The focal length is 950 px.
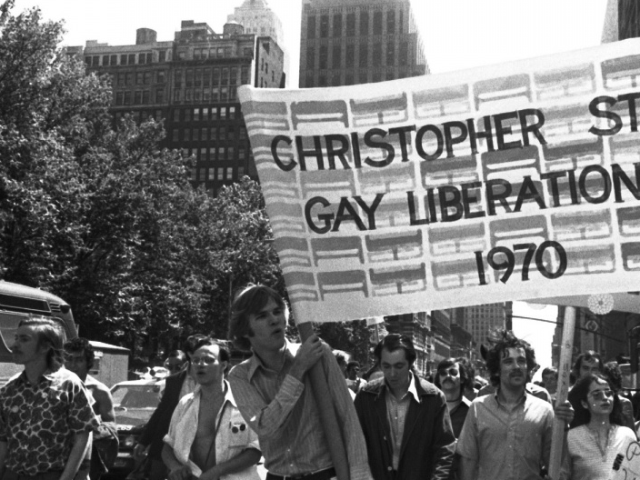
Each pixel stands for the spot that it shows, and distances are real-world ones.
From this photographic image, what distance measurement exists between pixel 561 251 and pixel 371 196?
1.00 m

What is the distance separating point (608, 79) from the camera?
15.0 ft

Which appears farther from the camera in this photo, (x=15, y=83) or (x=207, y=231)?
(x=207, y=231)

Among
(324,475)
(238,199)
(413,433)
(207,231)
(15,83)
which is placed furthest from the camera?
(238,199)

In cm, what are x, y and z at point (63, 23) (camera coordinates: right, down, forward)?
(-946, -800, 3626)

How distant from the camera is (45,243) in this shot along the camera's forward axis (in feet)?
110

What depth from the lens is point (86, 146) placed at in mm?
41972

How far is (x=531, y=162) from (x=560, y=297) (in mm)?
715

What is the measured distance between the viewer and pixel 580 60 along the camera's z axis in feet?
15.2

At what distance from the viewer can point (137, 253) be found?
4136 centimetres

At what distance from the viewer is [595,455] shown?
596 centimetres

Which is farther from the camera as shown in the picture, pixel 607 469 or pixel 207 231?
pixel 207 231

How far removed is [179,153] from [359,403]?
46772 millimetres

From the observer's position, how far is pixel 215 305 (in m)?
60.8

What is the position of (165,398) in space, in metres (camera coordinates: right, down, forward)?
(-1.27, 1.31, 7.92)

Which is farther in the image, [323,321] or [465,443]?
[465,443]

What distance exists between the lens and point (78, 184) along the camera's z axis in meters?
35.1

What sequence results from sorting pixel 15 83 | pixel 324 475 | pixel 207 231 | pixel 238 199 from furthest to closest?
pixel 238 199
pixel 207 231
pixel 15 83
pixel 324 475

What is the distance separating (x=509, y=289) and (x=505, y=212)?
39 centimetres

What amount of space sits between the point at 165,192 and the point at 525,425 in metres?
38.5

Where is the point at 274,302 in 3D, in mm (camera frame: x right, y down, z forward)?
(-207, 284, 4353)

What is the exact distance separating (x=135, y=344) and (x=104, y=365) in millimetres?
24417

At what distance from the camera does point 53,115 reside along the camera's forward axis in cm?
3814
